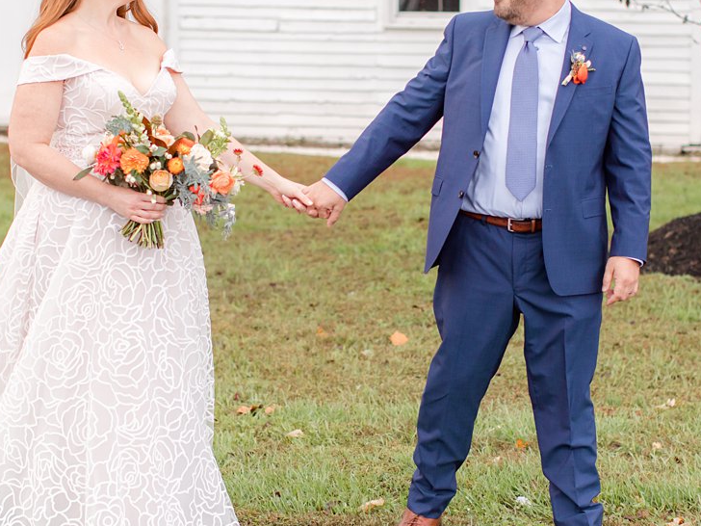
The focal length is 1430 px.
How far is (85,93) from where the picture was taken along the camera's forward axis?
467 cm

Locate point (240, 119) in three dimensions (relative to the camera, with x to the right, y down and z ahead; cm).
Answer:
(-144, -187, 1857)

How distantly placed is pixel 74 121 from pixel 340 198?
950 mm

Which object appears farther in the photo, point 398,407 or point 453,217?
point 398,407

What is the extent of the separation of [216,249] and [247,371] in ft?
12.0

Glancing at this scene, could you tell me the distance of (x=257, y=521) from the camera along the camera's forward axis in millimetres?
5199

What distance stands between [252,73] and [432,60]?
13747 mm

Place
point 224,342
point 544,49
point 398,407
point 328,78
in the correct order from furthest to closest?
point 328,78, point 224,342, point 398,407, point 544,49

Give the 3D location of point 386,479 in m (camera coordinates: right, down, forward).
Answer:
(0.14, 0.85, 5.68)

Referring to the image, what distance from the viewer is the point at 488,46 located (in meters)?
4.70

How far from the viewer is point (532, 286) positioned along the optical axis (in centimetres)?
470

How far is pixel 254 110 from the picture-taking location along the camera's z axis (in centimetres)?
1854

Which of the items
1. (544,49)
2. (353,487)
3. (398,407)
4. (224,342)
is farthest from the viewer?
(224,342)

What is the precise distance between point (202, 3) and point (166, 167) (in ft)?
46.8

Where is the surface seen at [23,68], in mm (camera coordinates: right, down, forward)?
(-1113, -660, 4824)

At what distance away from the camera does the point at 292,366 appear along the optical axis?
753 cm

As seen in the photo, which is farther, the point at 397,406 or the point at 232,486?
the point at 397,406

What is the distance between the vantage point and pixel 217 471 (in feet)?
16.1

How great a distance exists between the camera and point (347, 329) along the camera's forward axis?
8430 mm

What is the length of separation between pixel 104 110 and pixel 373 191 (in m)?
9.04

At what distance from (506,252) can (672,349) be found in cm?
349

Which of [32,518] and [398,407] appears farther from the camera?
[398,407]

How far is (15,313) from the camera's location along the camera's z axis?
4886 mm
